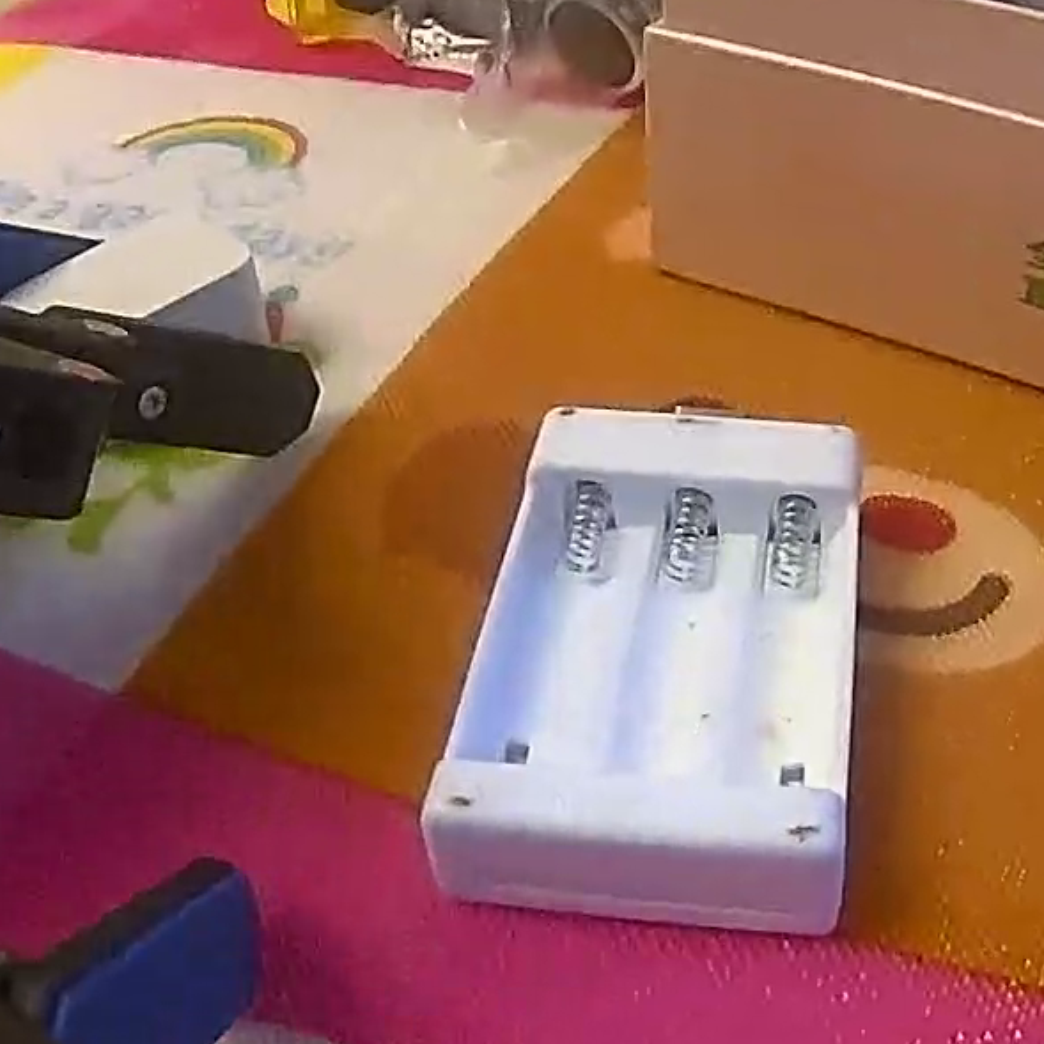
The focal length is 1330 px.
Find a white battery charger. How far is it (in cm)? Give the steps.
Position in the image: (658, 663)
Opposite edges: (472, 647), (855, 684)
Apparent span = sqrt((855 - 472)^2 + (684 - 647)^2) = 385 px
True span: about 4.8 cm
Distance = focal length * true span / apparent span = 1330 * 4.8 / 385 = 16.6 cm
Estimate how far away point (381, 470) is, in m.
0.217
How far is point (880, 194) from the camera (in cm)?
22.0
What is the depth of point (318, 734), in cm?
17.7
